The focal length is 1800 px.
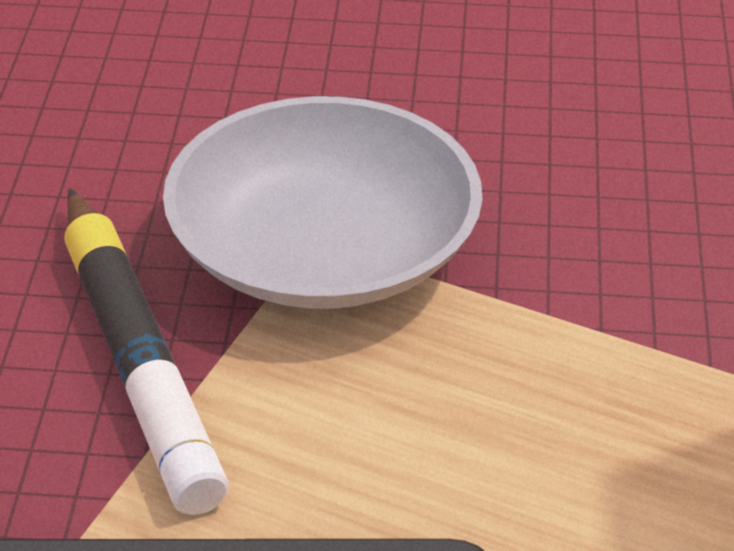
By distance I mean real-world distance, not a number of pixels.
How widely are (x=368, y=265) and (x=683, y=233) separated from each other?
88 mm

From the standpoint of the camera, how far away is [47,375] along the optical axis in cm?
44.6

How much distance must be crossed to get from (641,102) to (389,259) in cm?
10.8

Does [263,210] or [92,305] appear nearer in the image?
[92,305]

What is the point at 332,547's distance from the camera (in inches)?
15.53

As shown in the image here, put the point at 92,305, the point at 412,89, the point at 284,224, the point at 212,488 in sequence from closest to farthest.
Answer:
the point at 212,488
the point at 92,305
the point at 284,224
the point at 412,89

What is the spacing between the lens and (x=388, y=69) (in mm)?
546

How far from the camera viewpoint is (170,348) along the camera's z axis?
45.4 centimetres

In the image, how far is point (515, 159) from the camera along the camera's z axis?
513mm

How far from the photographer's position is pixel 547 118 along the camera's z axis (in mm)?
528

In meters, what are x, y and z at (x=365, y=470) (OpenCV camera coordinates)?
(0.000, 0.046, 0.423)

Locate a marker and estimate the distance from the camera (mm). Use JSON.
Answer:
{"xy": [144, 363], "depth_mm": 430}

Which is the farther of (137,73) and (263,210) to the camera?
(137,73)

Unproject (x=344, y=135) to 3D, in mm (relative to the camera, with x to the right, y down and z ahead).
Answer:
(-6, -39, 501)

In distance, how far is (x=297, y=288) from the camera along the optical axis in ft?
1.449

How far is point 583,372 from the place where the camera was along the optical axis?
448mm

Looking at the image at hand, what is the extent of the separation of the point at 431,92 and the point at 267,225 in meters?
0.082

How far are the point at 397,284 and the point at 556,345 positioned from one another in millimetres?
45
